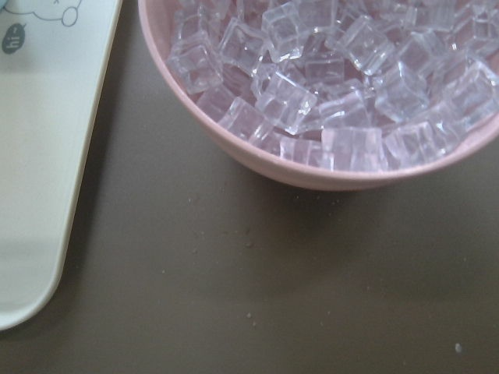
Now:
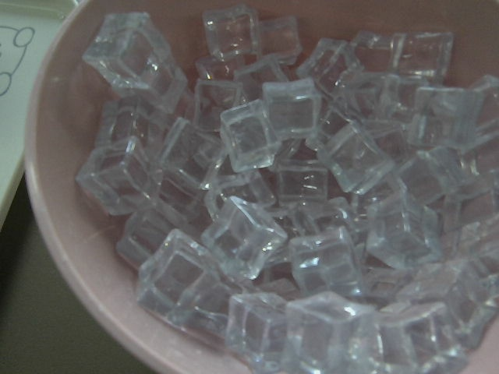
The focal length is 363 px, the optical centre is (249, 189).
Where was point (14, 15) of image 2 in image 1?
out of view
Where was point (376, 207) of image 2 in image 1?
[382, 80]
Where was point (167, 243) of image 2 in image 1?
[233, 106]
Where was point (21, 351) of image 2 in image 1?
[121, 210]
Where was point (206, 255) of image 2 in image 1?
[259, 117]
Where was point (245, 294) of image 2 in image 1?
[289, 142]
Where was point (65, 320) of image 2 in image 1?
[150, 188]
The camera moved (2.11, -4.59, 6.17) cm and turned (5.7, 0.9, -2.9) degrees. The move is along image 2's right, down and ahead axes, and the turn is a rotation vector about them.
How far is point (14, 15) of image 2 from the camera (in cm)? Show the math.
Match in image 1: out of view, so can't triangulate
Estimated depth ≈ 25.7 cm
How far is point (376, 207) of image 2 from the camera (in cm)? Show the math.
Match in image 1: (382, 80)
Lens distortion: small
Corrected for the turn = (382, 80) rotated by (-5.7, -0.9, 2.9) degrees = (377, 125)
Shift in y = 125 - 207 = -82 px
Pixels from centre = 125 - 189 = -64 px
Depth = (focal length · move down - pixels from centre · move ahead) / shift = (363 · (-4.59) - (-64) · 6.17) / (-82) = (-1666.17 - (-394.88)) / (-82) = -1271.29 / (-82) = 15.5 cm
